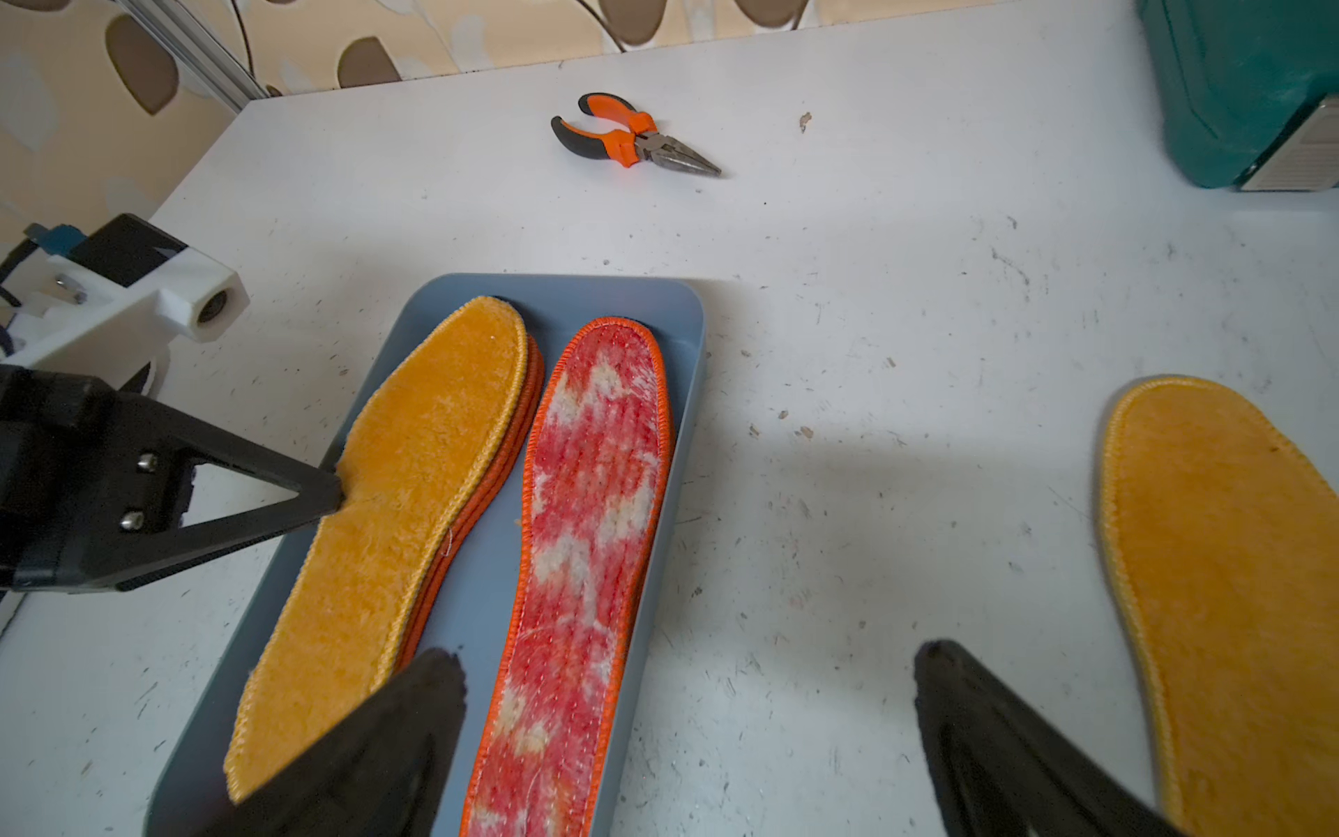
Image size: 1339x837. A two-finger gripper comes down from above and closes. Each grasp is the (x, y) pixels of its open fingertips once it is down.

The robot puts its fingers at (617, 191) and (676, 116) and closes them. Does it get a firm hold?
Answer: Yes

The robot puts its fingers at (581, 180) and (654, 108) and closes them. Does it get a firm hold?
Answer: Yes

